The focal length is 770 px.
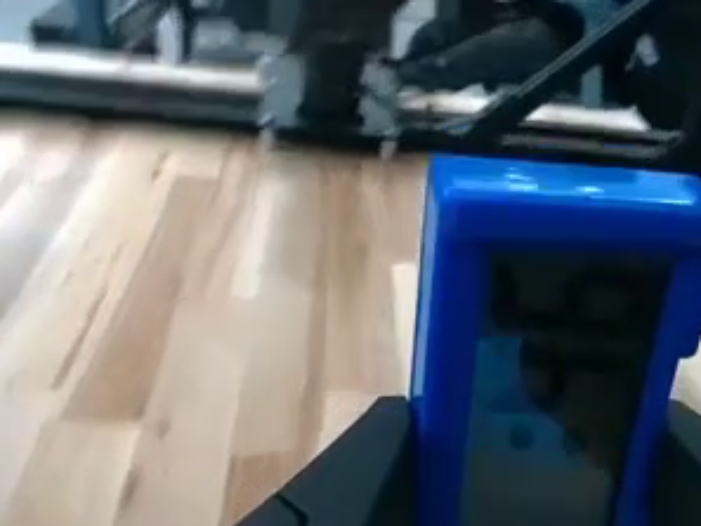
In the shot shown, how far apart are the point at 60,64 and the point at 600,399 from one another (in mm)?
809

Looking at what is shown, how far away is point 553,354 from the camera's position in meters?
0.09

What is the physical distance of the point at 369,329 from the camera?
0.48 metres

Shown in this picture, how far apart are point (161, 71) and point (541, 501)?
2.590 feet

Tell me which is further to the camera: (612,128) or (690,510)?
(612,128)

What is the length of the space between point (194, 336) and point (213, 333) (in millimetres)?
11

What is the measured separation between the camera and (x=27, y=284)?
49.8 cm

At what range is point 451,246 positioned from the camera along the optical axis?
3.25 inches

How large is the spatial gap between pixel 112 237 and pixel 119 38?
4.381ft

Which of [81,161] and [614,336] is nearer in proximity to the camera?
[614,336]

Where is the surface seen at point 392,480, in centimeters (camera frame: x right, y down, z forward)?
(0.5, 2.3, 8.1)

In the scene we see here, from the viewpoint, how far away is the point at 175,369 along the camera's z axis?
43.7 centimetres

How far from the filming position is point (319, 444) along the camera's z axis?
39.3 cm

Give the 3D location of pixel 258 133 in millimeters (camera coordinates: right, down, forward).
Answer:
(-83, -120, 742)

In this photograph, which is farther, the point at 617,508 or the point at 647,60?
the point at 647,60

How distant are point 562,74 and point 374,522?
2.254 ft

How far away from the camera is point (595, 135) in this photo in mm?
788

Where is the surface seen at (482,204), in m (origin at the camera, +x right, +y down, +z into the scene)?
(0.014, -0.006, 0.081)

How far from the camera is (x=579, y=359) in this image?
86mm

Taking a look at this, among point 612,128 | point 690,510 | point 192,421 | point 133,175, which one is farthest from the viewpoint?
point 612,128

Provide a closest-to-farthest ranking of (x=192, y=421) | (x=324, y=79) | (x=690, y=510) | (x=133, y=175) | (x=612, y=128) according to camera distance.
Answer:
(x=690, y=510)
(x=192, y=421)
(x=133, y=175)
(x=324, y=79)
(x=612, y=128)

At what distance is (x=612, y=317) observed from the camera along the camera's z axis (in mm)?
84

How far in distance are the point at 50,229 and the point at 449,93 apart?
0.43 m
